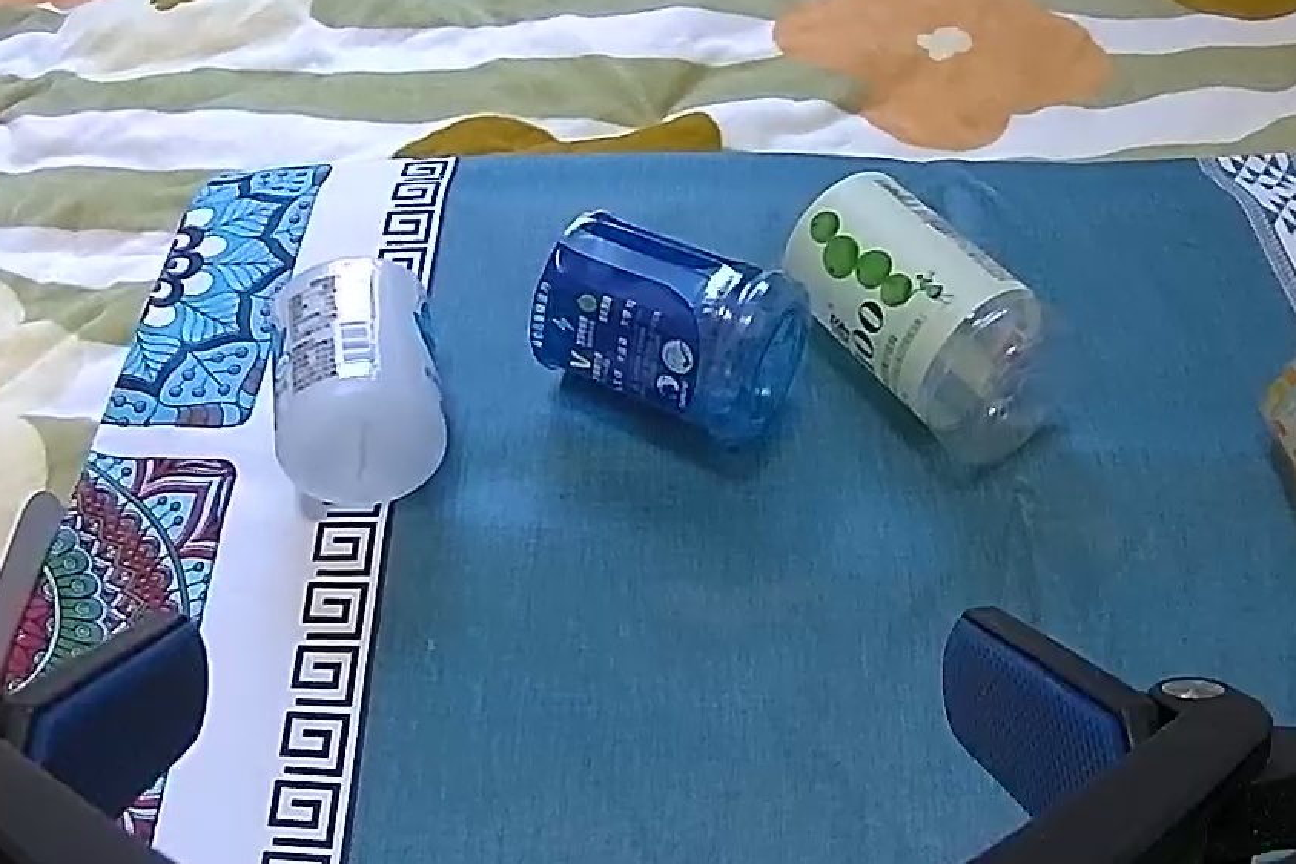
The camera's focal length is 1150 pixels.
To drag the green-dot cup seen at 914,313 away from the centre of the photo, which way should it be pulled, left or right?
right
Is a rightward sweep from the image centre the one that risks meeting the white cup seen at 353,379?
no
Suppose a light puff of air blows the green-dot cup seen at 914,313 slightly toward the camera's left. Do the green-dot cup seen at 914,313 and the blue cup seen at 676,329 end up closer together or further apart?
closer together
